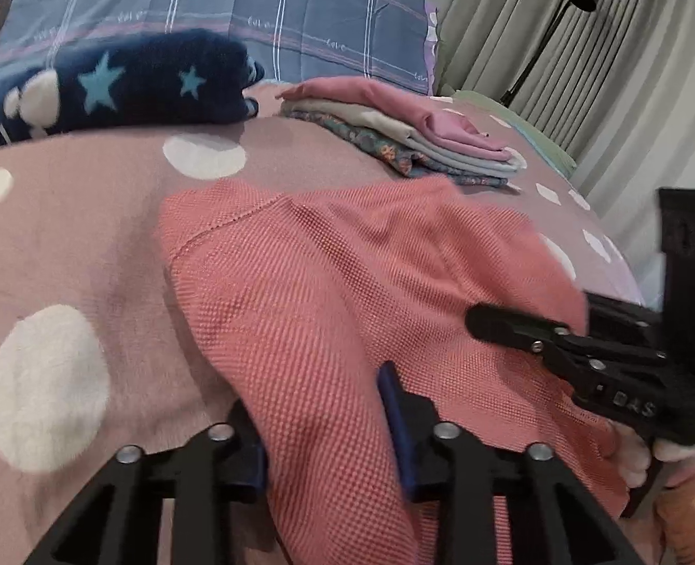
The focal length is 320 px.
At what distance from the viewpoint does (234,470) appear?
63 millimetres

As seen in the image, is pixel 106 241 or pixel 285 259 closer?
pixel 285 259

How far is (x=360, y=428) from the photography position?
0.249 feet

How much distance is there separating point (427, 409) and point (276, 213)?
0.294ft

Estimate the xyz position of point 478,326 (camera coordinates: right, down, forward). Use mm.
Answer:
(60, 20, 138)

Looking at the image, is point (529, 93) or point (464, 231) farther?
point (529, 93)

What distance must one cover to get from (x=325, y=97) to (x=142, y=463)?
38.6cm

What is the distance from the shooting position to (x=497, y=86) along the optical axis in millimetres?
1068

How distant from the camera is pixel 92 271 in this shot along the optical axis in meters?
0.113

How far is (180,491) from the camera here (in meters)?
0.050

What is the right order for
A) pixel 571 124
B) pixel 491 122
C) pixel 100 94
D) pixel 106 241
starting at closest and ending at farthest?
pixel 106 241, pixel 100 94, pixel 491 122, pixel 571 124

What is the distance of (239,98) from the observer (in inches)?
9.48

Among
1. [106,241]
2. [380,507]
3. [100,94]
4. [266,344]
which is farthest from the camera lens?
[100,94]

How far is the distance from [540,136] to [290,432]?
1.140 meters

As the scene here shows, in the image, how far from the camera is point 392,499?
6.5 centimetres

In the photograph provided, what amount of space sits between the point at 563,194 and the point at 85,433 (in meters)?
0.810

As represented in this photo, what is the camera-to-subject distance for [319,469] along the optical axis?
2.76 inches

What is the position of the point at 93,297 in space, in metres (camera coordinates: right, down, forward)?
(-0.108, 0.006, 0.106)

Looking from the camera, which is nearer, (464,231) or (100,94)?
(464,231)

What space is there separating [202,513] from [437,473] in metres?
0.052

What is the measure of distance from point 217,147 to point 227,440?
0.226 m

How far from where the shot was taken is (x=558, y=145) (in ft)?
3.036

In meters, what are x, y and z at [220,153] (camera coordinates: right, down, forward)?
(-0.097, -0.100, 0.219)
